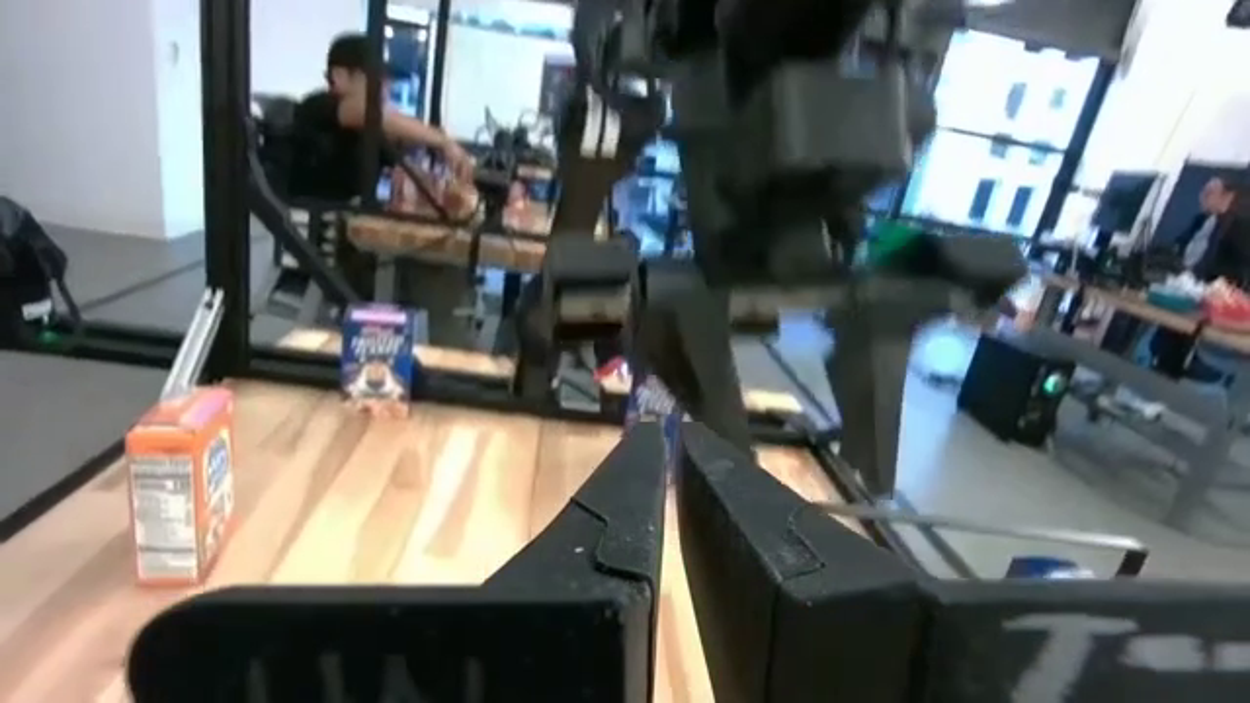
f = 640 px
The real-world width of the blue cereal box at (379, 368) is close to 7.2 cm.
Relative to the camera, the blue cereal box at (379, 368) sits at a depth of 69.3 cm.
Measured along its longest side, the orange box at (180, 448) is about 13.0 cm.
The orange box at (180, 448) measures 7.0 cm across.
